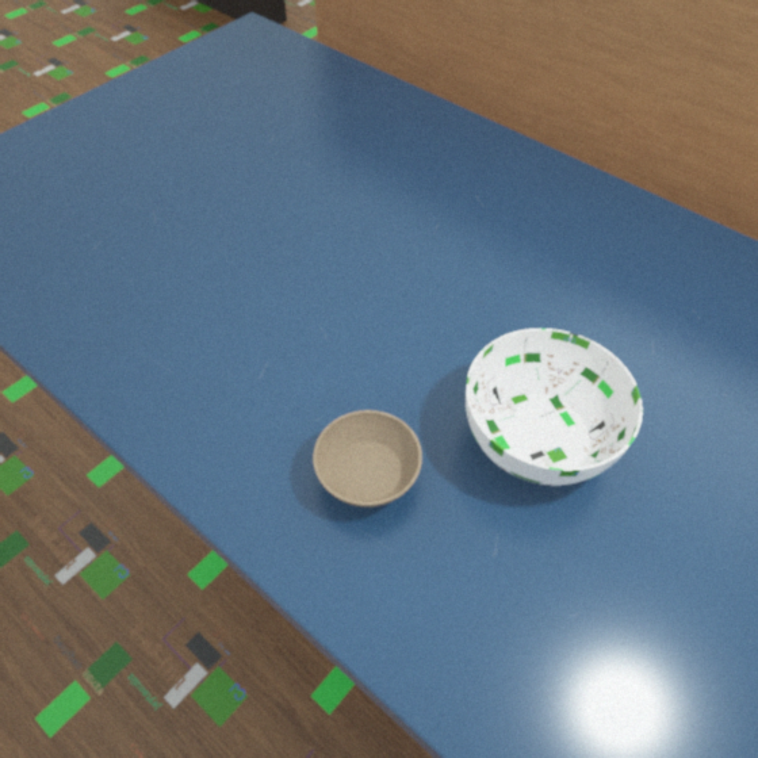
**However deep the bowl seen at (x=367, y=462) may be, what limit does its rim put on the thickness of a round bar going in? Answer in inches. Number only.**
3.5

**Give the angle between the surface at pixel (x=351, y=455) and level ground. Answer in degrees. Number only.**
1

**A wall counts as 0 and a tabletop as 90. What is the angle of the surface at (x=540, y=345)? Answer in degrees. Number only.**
10

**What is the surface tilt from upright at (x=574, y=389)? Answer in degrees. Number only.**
37

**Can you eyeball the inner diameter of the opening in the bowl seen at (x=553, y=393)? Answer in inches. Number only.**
5.7

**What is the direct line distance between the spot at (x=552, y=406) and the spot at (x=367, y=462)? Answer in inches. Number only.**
7.4

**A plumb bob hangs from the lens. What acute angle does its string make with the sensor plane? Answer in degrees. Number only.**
53

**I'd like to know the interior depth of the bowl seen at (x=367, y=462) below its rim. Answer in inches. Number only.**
1.0

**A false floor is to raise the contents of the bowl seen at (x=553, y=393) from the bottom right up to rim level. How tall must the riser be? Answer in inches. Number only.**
2.5

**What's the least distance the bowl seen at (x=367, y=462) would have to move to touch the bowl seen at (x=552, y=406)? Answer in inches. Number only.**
1.8

